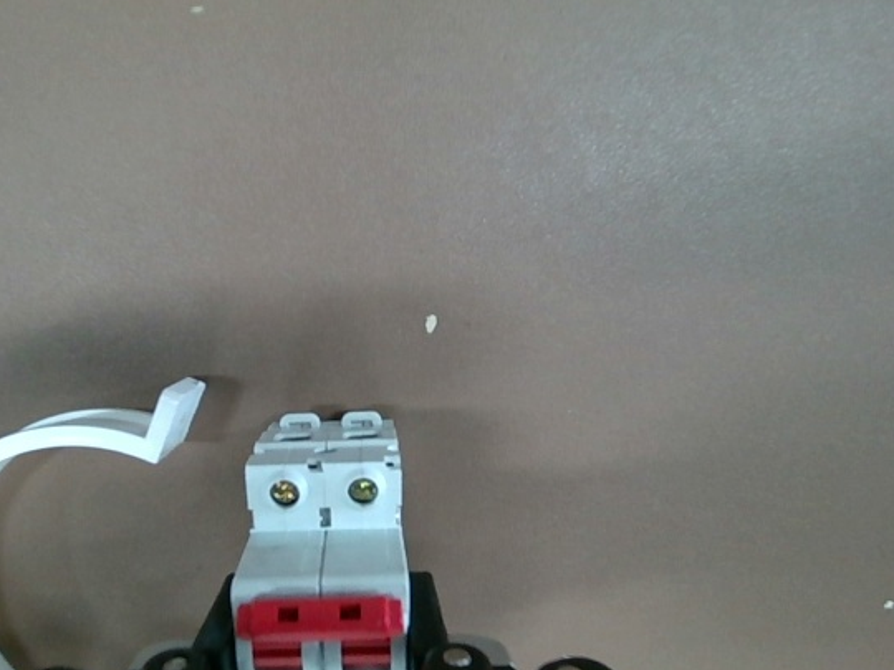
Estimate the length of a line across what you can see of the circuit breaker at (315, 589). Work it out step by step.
Actual size ≈ 3.6 cm
Endpoints: (232, 592), (407, 587)
Size in pixels = √((407 - 232)² + (592 - 587)²) = 175 px
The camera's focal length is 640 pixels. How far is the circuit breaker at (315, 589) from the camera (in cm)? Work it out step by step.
Distance from the camera = focal length · actual size / size in pixels = 640 · 3.6 / 175 = 13.2 cm
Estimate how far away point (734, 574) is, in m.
0.190
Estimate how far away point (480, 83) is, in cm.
16.9
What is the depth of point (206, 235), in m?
0.183
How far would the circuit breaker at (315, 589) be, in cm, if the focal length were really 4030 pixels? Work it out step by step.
Distance from the camera = focal length · actual size / size in pixels = 4030 · 3.6 / 175 = 82.9 cm
